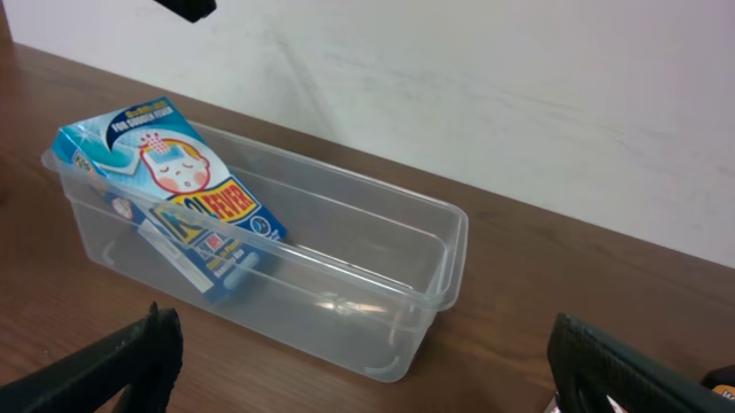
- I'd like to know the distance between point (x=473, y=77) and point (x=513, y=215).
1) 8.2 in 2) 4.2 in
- 1)
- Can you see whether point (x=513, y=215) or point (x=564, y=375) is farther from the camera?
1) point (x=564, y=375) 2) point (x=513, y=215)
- 2)
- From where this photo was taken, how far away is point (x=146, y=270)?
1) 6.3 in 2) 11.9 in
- 2)
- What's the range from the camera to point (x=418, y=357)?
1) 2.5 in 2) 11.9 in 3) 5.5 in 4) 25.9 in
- 2)
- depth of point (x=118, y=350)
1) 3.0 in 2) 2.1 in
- 1)
